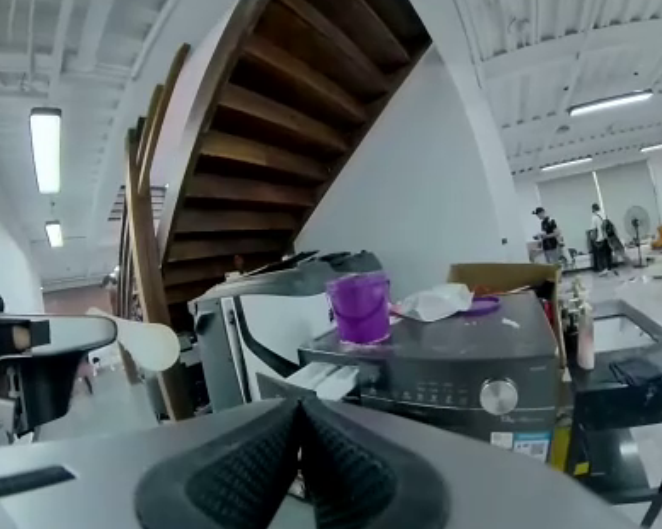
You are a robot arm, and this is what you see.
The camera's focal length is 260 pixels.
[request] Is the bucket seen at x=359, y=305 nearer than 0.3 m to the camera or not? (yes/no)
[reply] no
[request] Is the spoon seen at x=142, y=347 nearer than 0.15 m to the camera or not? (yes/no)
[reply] no
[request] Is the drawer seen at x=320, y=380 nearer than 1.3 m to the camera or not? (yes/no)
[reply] yes
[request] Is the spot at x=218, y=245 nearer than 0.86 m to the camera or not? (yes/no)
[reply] no
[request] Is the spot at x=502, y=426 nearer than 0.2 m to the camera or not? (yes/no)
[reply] no
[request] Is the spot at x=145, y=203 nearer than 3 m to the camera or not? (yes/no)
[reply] yes
